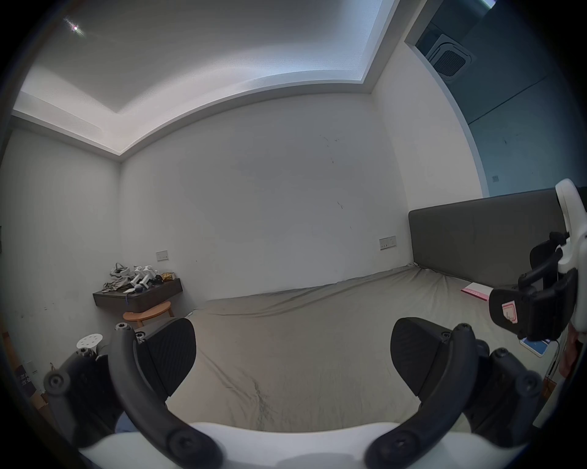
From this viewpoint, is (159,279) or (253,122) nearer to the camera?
(159,279)

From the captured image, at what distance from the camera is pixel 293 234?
1.43 meters

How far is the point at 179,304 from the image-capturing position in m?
1.47

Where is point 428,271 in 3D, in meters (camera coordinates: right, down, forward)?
(1.084, 0.296, 1.109)

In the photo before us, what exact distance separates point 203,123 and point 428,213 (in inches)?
89.29

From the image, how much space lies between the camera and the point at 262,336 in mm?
797

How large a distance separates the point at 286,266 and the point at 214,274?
0.68m

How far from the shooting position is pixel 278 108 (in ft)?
4.61

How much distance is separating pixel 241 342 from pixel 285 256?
2.635 feet

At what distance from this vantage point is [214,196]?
1.44 m

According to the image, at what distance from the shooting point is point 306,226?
1.43 m

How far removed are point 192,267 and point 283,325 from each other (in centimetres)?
109.9

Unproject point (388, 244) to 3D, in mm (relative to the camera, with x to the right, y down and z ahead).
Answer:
(855, 83, 1419)

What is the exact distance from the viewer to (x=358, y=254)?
1428mm

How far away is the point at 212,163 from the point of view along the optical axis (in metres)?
1.43

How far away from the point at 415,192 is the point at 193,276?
218.0 centimetres

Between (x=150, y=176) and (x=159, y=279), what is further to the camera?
(x=150, y=176)

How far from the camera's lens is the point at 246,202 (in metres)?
1.43

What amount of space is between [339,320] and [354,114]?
5.880 feet

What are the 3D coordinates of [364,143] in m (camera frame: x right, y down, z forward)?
(0.664, -0.871, 1.402)
